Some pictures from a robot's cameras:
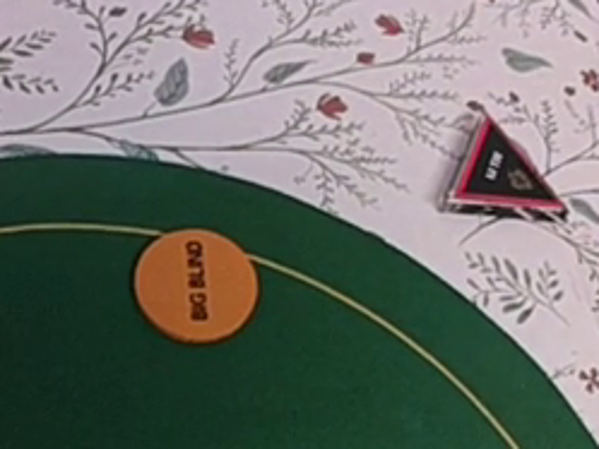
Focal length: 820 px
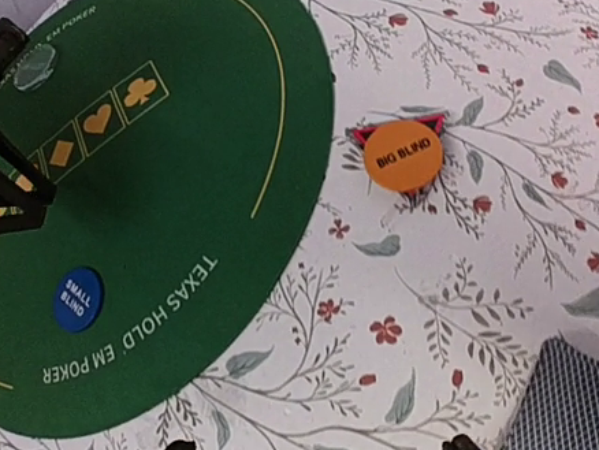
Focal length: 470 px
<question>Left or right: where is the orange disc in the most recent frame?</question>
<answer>right</answer>
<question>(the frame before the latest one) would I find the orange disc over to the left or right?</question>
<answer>left</answer>
